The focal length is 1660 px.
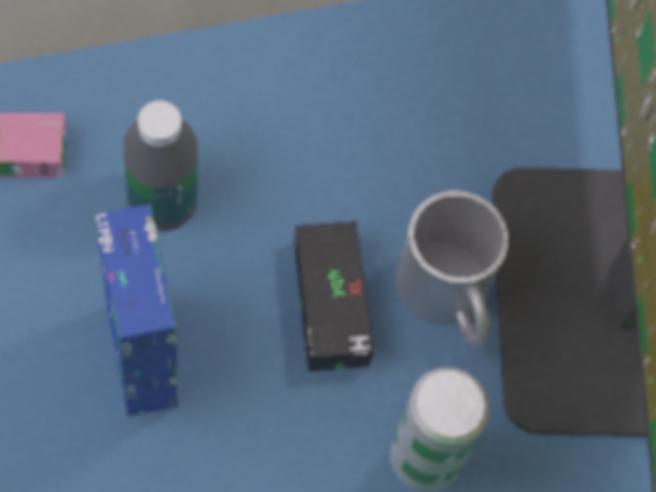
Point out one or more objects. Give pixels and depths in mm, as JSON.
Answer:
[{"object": "box", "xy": [138, 309], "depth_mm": 1101}, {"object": "bottle", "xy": [162, 165], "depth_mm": 1216}, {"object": "can", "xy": [438, 429], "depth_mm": 1128}, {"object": "mug", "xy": [453, 250], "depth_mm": 1322}]

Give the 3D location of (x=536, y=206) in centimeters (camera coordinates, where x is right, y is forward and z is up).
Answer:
(16.6, 133.6, 3.2)

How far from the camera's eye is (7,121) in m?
1.307

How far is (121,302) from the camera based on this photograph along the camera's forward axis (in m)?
1.102

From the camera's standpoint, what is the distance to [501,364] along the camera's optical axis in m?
1.285

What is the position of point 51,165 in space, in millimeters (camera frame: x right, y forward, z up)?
(-218, 1301, 63)

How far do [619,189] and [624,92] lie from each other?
0.395 ft

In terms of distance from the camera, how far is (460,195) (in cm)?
124.4

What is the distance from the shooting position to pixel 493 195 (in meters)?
1.338

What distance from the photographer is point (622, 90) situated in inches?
49.43

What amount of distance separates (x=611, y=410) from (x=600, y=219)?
156 mm

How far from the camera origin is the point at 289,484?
1.243 meters

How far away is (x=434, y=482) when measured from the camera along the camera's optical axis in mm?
1219
